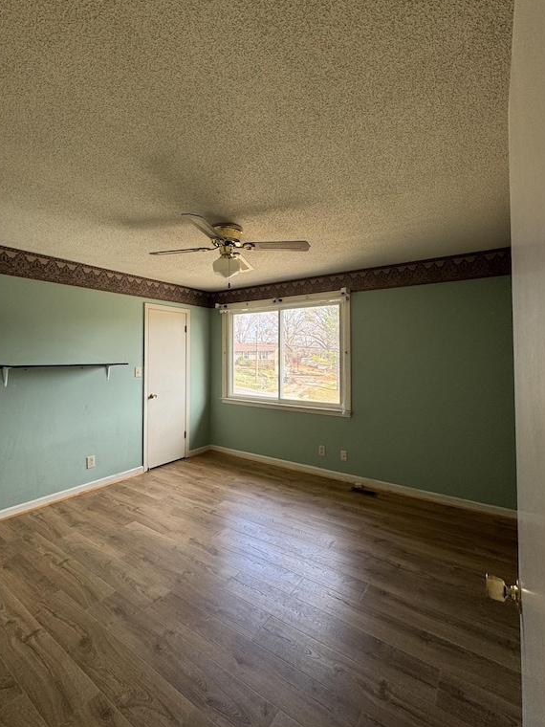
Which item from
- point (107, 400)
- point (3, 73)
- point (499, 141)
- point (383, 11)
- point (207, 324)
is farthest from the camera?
point (207, 324)

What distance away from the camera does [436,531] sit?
2.71 meters

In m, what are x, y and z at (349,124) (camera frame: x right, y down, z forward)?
(0.31, -0.98, 1.26)

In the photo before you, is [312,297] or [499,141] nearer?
[499,141]

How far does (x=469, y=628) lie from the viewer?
5.91ft

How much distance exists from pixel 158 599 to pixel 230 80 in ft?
8.54

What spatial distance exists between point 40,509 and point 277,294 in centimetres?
342

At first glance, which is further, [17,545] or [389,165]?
[17,545]

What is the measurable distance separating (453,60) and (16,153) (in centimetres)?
183

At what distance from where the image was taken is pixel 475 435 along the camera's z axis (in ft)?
9.96

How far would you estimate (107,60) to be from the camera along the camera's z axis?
0.97 m

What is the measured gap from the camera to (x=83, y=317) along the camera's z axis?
3383 mm

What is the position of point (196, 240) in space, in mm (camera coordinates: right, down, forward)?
(-636, -1028, 2591)

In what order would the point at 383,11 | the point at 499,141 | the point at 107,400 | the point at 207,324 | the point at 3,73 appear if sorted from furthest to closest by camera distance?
the point at 207,324, the point at 107,400, the point at 499,141, the point at 3,73, the point at 383,11

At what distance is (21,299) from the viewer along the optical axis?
2.92m

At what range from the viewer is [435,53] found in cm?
96

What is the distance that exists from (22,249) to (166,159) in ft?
7.40

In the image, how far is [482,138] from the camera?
1.36 meters

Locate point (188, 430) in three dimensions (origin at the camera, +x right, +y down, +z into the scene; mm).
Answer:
(-1200, 947, 4573)

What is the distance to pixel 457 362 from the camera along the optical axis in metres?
3.10

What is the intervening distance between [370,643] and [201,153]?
100 inches

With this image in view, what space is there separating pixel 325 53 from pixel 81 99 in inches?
35.3
